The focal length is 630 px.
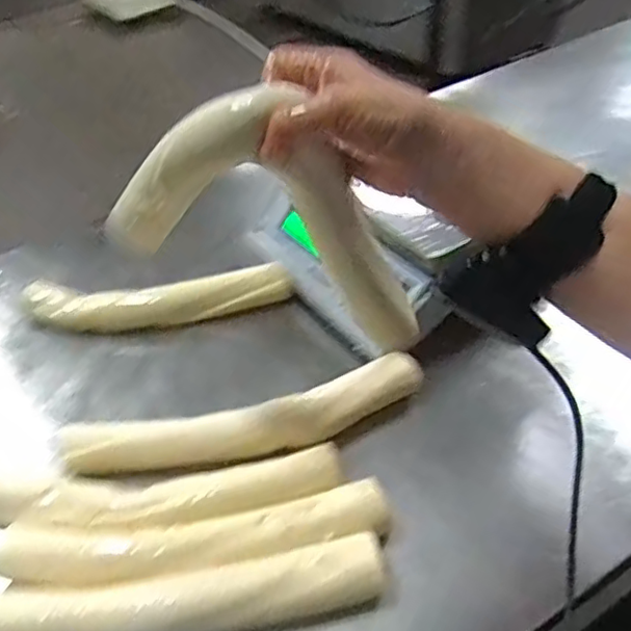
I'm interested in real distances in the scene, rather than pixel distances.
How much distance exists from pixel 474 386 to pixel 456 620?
0.713 ft

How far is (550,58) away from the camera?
128.7 cm

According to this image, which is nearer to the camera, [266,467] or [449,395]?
[266,467]

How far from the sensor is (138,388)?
0.674 m

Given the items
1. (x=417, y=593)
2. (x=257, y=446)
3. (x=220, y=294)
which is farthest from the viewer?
(x=220, y=294)

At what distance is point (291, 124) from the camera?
0.362 metres

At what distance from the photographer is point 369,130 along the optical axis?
13.69 inches

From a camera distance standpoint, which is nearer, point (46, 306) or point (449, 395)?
point (449, 395)

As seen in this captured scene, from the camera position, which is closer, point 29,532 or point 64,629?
point 64,629

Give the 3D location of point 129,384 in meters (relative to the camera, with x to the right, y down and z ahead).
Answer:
(-0.205, 0.076, 0.680)

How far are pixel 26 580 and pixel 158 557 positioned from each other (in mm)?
108

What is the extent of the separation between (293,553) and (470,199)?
30.5cm

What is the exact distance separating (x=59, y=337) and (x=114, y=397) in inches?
5.36

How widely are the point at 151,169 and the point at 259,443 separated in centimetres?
27.9

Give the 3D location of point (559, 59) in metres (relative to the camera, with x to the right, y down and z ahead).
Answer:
(0.475, -0.501, 1.284)

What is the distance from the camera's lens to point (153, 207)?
43.4 cm

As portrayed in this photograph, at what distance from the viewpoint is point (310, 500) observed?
0.530 metres

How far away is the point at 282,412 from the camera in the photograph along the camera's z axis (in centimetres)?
59.6

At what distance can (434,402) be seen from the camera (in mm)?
633

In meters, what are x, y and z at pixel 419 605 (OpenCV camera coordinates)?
(0.081, 0.229, 0.507)

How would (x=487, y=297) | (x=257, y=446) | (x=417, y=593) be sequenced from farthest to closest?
(x=257, y=446) → (x=417, y=593) → (x=487, y=297)

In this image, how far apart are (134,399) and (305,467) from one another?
22.0 cm

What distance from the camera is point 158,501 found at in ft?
1.744
